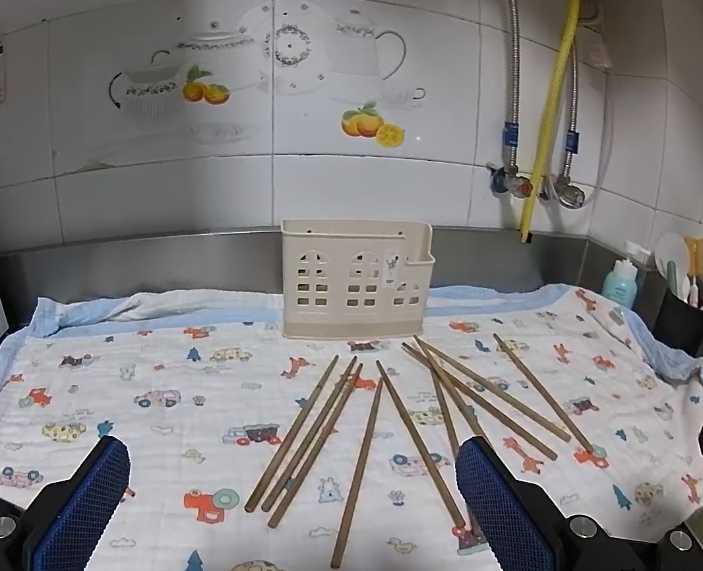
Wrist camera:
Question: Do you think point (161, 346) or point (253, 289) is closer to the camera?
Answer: point (161, 346)

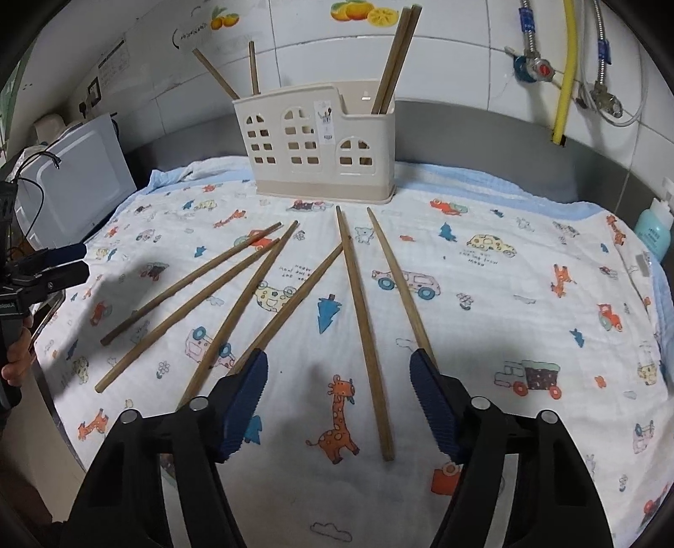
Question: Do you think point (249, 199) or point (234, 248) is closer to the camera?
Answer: point (234, 248)

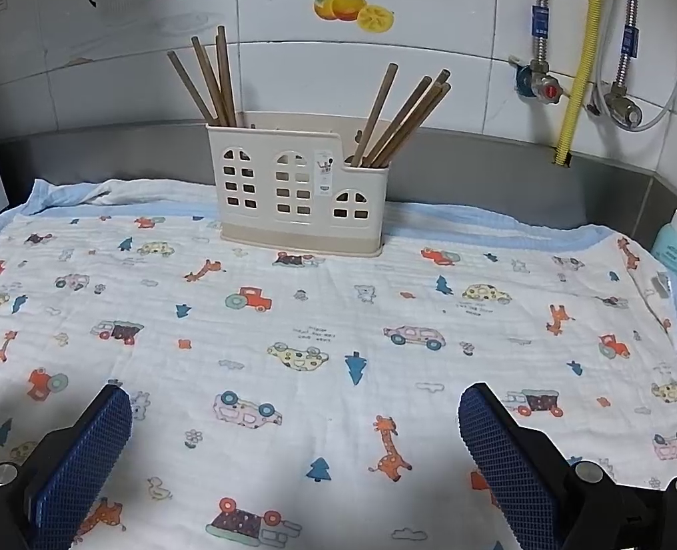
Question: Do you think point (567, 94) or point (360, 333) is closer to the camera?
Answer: point (360, 333)

